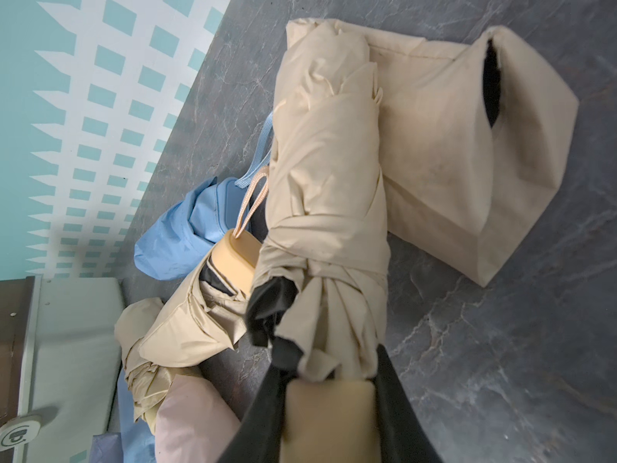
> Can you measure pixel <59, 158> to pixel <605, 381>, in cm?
69.1 cm
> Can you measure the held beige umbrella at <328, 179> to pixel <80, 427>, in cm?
76.9 cm
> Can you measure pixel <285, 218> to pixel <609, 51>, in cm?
13.1 cm
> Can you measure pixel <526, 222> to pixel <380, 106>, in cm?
8.1 cm
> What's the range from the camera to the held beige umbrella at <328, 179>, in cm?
9.9 cm
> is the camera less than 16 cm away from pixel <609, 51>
yep
